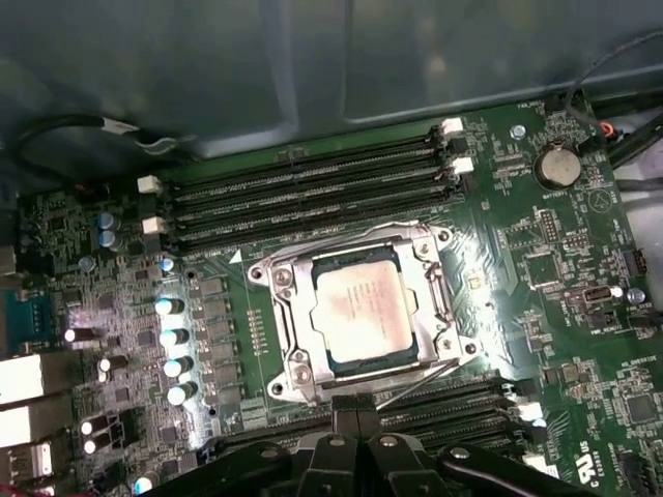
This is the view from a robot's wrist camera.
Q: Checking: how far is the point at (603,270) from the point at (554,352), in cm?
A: 4.9 cm
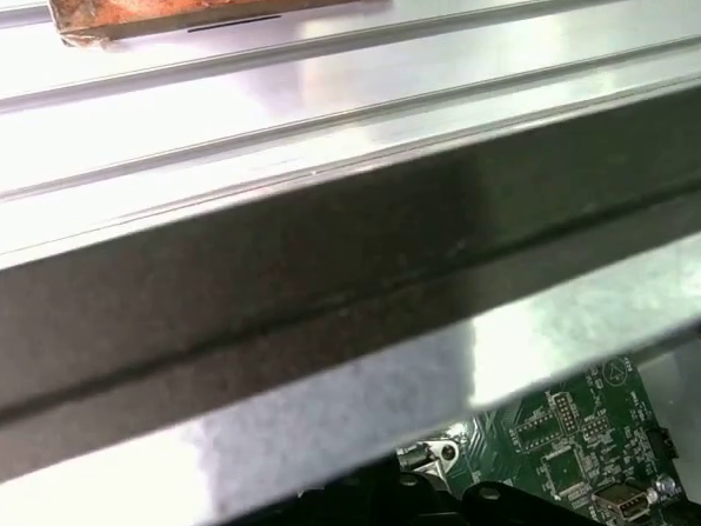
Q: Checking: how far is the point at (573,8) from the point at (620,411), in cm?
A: 21.3 cm
